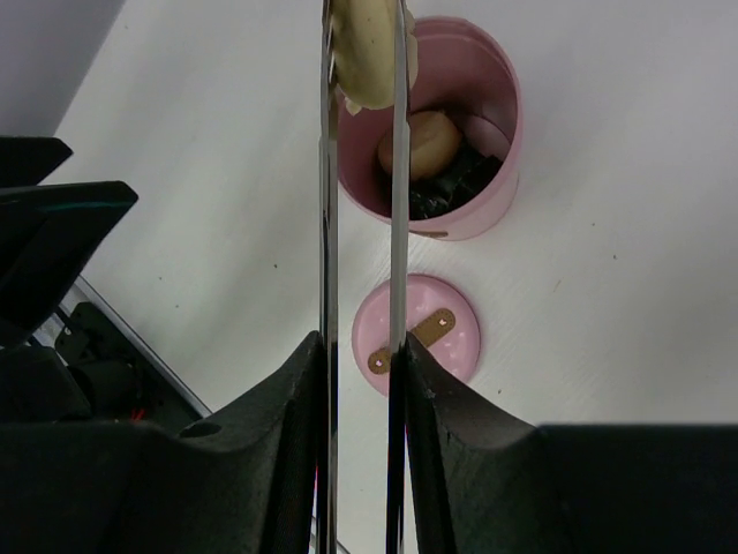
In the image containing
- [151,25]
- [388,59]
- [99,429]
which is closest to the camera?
[99,429]

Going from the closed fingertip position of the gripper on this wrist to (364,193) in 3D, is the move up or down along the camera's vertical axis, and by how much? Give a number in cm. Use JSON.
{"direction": "up", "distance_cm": 7.3}

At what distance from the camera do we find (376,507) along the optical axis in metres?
0.400

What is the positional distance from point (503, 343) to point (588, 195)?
13.2 cm

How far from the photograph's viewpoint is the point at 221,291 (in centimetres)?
44.4

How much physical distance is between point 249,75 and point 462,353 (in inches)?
12.79

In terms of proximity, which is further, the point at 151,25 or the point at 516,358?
the point at 151,25

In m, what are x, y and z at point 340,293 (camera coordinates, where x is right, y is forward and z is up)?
(-0.023, 0.406, -0.014)

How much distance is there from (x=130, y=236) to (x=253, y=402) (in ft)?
1.500

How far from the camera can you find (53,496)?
0.031 m

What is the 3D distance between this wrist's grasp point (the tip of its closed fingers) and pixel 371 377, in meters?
0.236

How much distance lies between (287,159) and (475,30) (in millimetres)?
236

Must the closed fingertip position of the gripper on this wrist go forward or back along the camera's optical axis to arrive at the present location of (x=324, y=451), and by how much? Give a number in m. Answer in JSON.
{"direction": "back", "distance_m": 0.028}

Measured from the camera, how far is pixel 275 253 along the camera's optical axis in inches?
16.75

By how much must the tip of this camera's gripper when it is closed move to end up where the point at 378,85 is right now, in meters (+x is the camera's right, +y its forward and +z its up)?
(0.006, 0.013, 0.090)

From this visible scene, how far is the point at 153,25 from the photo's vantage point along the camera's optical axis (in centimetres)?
46.3

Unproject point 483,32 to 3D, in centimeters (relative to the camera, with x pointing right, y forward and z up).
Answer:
(5.7, 21.8, 12.0)

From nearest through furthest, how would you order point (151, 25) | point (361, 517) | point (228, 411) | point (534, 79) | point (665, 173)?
point (228, 411) < point (665, 173) < point (534, 79) < point (361, 517) < point (151, 25)

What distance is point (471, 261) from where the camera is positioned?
37.2cm

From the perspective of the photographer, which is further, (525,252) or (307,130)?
(307,130)

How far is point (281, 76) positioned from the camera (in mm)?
419

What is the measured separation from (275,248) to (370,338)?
0.129 meters

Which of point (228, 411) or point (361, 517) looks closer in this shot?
point (228, 411)

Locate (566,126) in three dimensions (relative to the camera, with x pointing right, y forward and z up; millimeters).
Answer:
(155, 348, 118)

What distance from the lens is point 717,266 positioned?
32.0 cm

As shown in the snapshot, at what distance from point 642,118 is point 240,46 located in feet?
1.176

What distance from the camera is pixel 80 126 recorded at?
0.497 m
